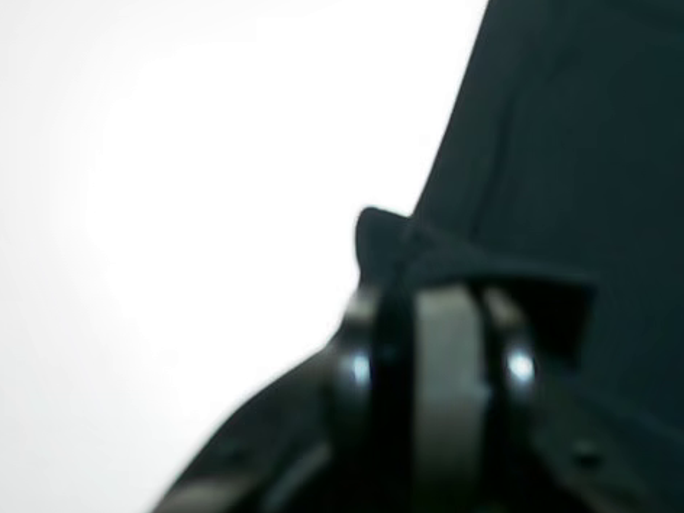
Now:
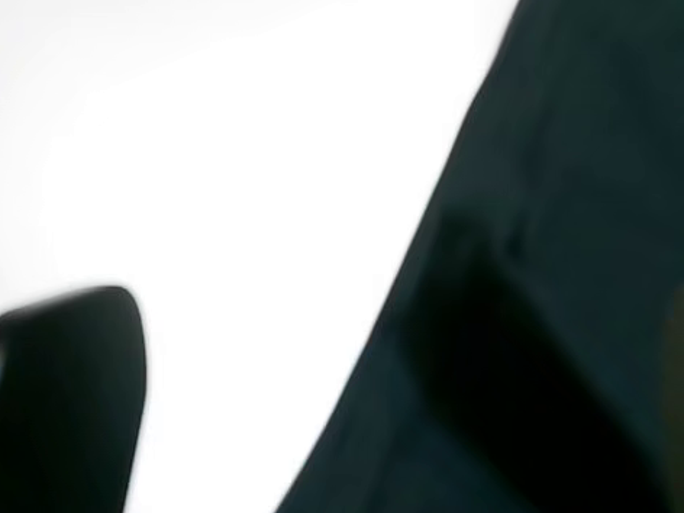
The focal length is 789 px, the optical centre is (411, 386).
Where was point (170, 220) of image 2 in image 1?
[299, 44]
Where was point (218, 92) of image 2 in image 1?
out of view
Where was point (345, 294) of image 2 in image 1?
[436, 79]
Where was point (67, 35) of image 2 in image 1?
out of view
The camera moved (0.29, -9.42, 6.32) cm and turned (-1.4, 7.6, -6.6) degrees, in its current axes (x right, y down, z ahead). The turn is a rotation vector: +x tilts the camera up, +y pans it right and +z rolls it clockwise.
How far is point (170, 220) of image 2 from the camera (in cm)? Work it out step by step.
Same point in image 1: (299, 44)
Lens distortion: small
Without the rotation = (299, 44) rotated by (1.4, -7.6, 6.6) degrees = (231, -5)
Parallax in y = -5 - 220 = -225 px
Pixels from centre = -5 - 386 = -391 px
Depth = (focal length * move down - pixels from centre * move ahead) / parallax = (789 * (-9.42) - (-391) * 6.32) / (-225) = (-7432.38 - (-2471.12)) / (-225) = -4961.26 / (-225) = 22.1 cm
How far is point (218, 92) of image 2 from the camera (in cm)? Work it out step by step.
Same point in image 1: out of view, so can't triangulate
Estimated depth ~ 24.0 cm
